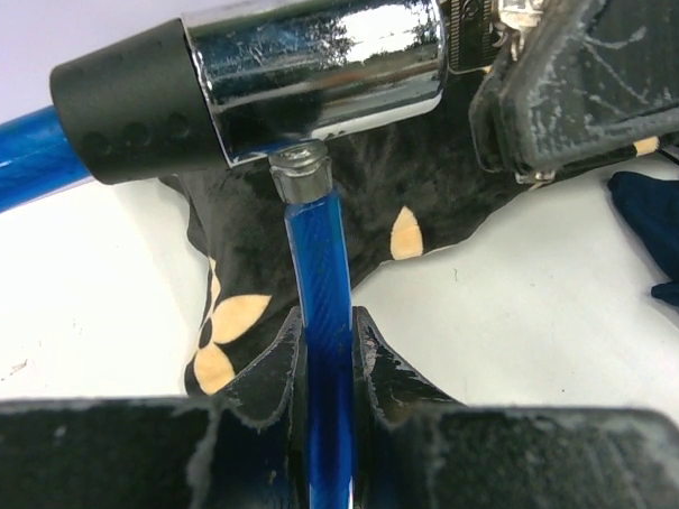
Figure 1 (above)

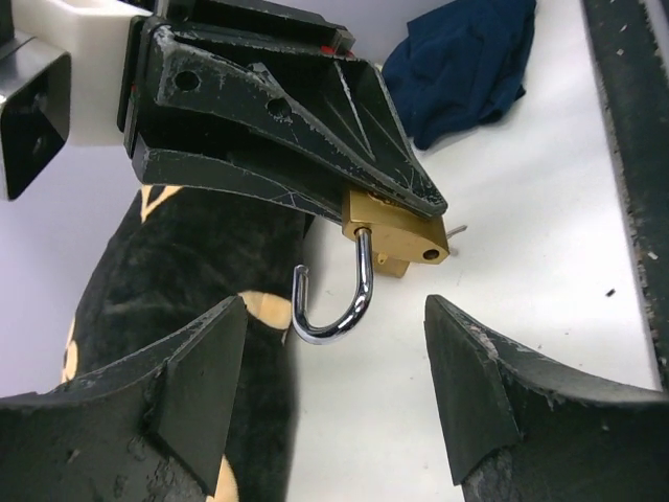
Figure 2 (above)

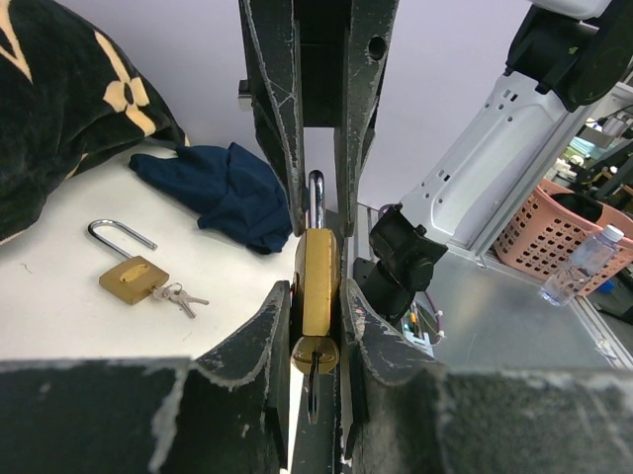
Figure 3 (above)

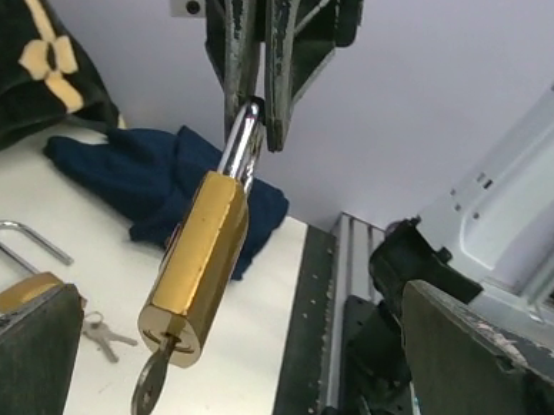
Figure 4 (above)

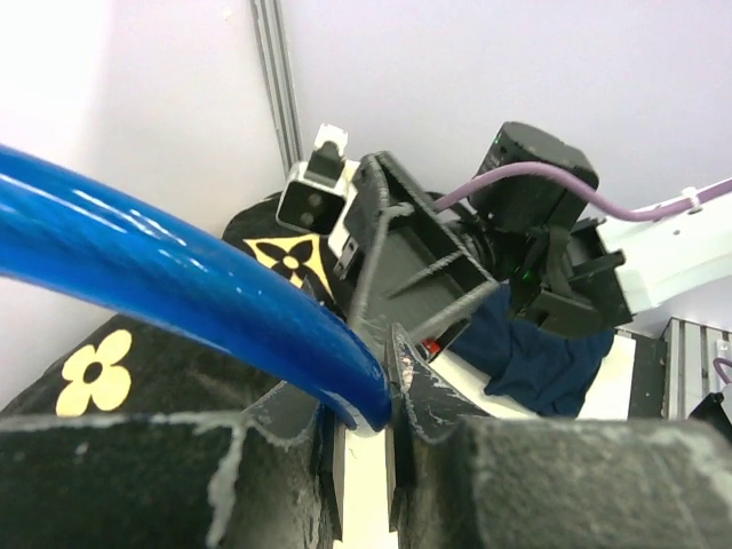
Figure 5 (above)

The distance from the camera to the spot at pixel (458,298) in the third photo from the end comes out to 66 cm.
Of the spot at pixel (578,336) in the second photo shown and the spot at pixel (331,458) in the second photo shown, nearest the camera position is the spot at pixel (578,336) in the second photo shown.
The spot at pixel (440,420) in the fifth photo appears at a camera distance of 7 cm.
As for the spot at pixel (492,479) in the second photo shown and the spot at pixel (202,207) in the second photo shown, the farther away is the spot at pixel (202,207) in the second photo shown.
